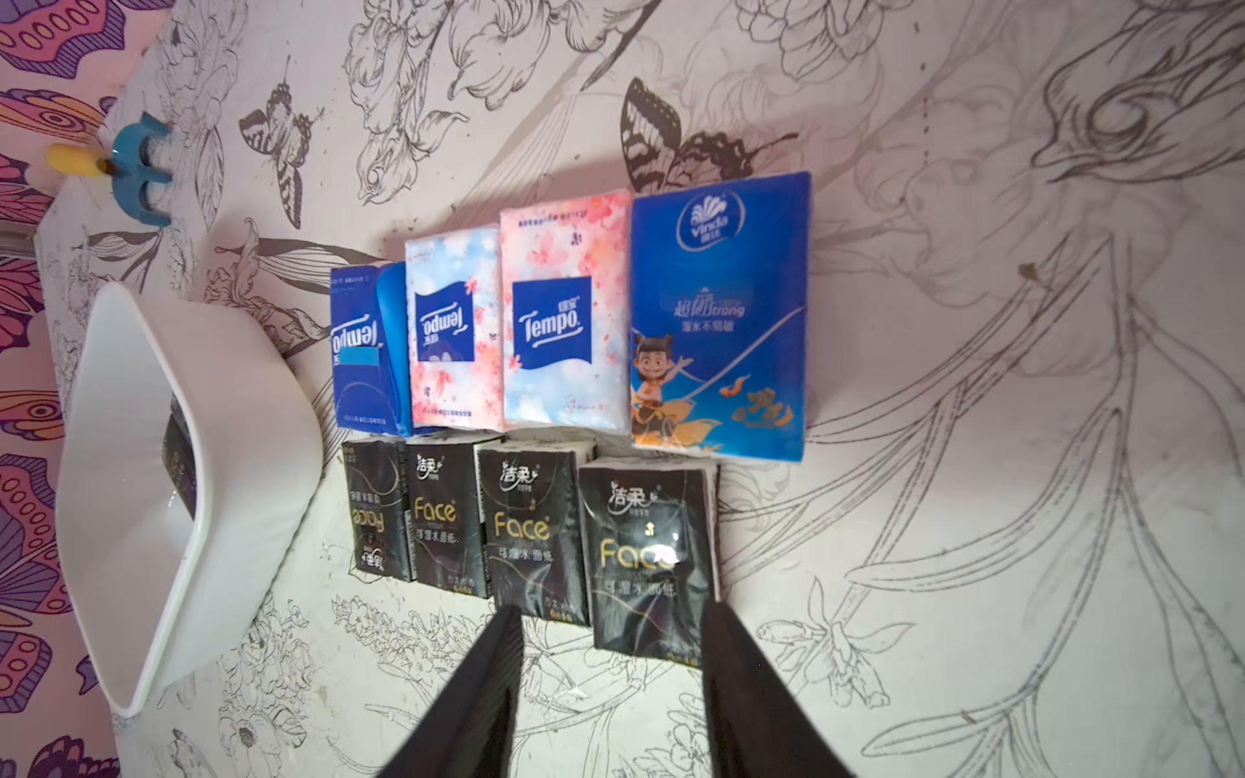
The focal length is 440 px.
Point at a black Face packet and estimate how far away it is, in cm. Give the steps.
Pixel: (650, 500)
Opposite edges: (588, 563), (716, 560)
Span in the image = √((716 - 588)² + (563 - 560)²) = 128 px
Actual span ≈ 4.6 cm
Distance = focal length × actual span / span in the image = 440 × 4.6 / 128 = 15.8 cm
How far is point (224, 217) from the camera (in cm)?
31.0
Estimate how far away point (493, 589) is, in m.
0.181
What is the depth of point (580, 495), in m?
0.161
